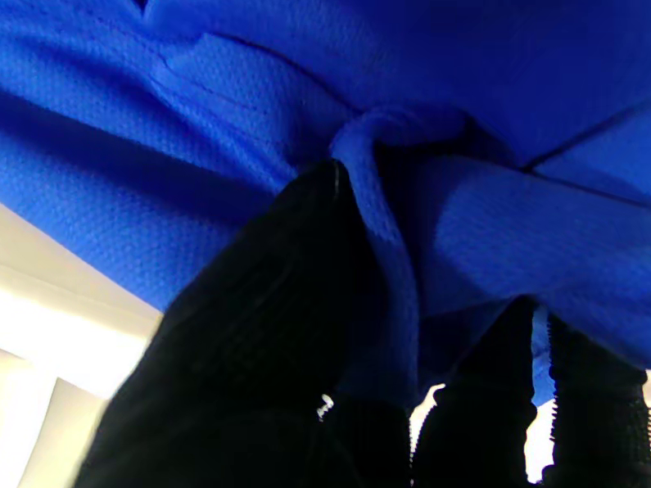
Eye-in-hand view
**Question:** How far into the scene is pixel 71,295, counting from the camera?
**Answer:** 20.1 in

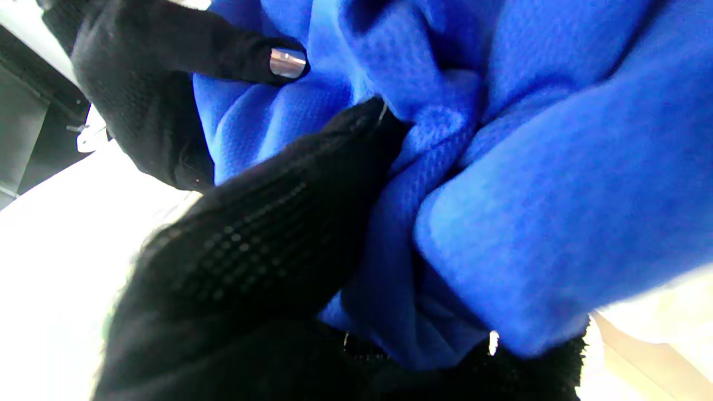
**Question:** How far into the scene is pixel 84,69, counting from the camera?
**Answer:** 5.4 in

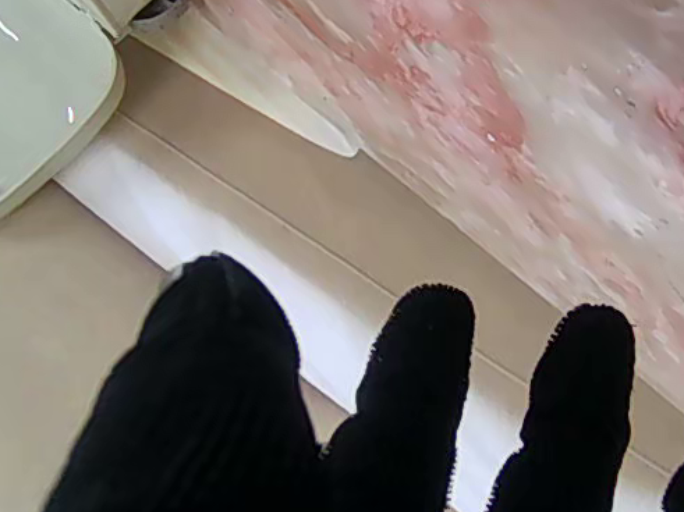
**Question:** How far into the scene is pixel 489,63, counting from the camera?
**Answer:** 11.2 in

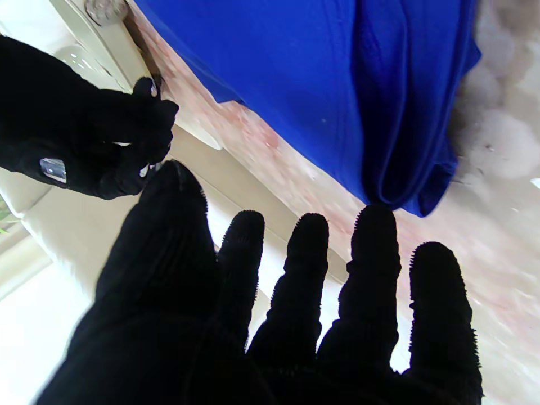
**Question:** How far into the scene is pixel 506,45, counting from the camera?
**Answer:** 5.2 in

